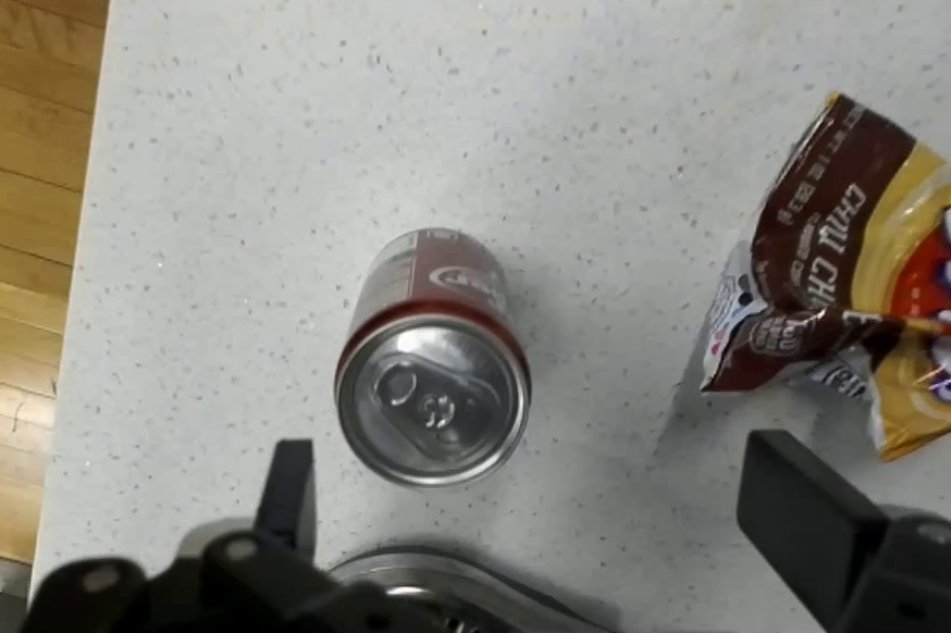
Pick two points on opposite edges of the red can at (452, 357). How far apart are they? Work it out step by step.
Physical size ~ 5.1 cm
Opposite edges: (340, 357), (525, 357)
Size in pixels = 525 - 340 = 185 px
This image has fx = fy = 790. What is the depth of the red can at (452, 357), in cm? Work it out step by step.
Depth = focal length * physical size / size in pixels = 790 * 5.1 / 185 = 21.8 cm
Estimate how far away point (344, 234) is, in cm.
31.0
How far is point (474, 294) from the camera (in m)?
0.232
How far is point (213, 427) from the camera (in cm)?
34.8
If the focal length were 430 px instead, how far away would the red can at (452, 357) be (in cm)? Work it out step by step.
Depth = focal length * physical size / size in pixels = 430 * 5.1 / 185 = 11.9 cm
